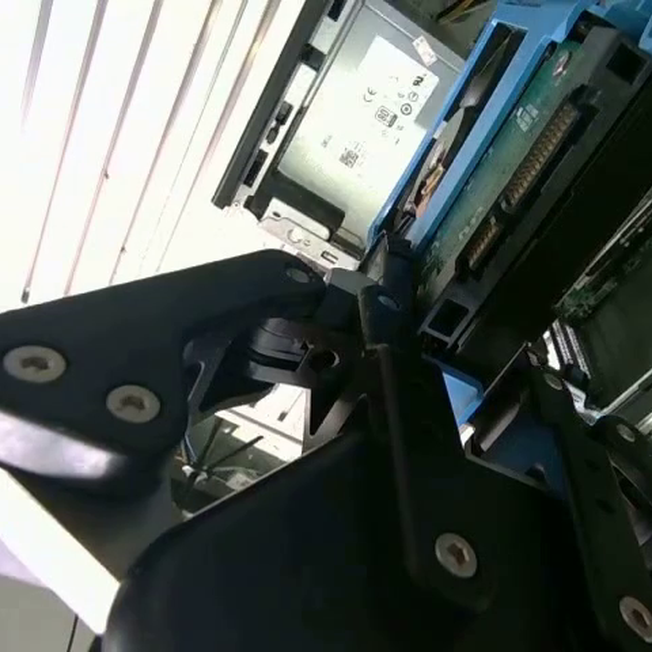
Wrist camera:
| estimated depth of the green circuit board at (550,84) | 11.3 cm |
